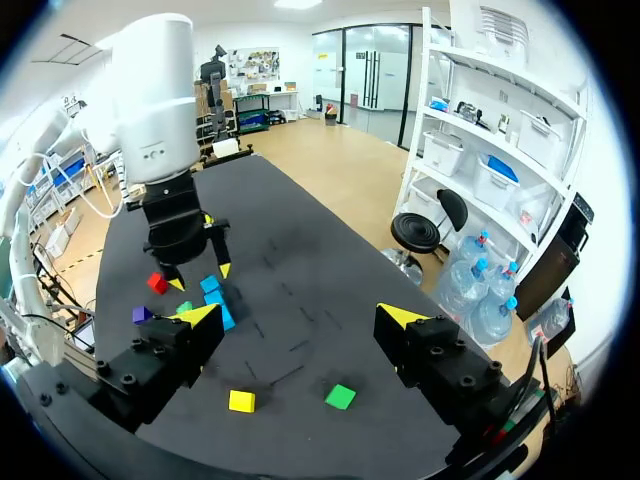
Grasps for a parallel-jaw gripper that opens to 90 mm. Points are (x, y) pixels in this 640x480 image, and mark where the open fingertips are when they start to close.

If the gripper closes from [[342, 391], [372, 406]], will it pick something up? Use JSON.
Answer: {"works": false, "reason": "finger_hits_object"}

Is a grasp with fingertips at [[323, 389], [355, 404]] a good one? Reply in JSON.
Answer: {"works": true}

